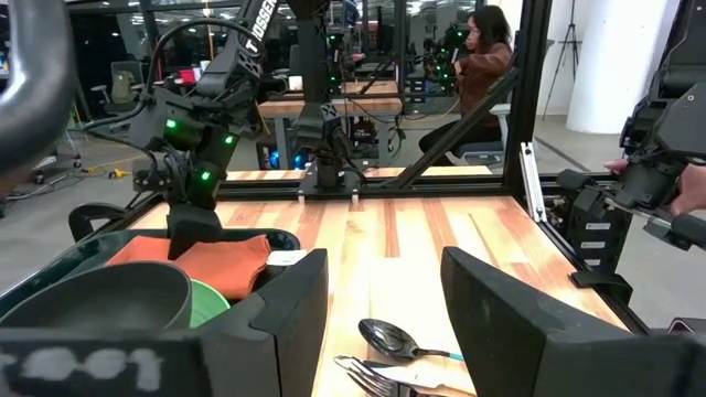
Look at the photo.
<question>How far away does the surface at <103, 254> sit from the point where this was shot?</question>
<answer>21.6 in</answer>
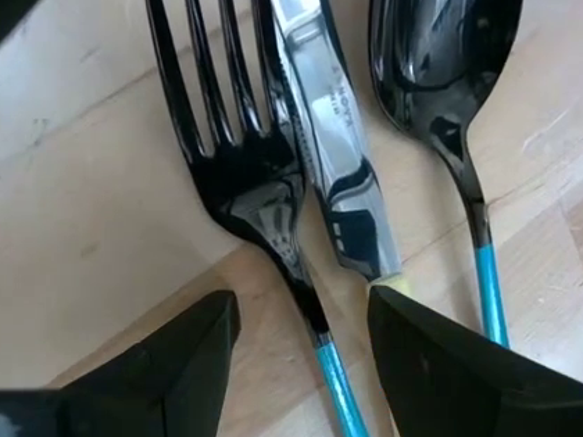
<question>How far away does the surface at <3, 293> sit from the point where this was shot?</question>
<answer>3.5 in</answer>
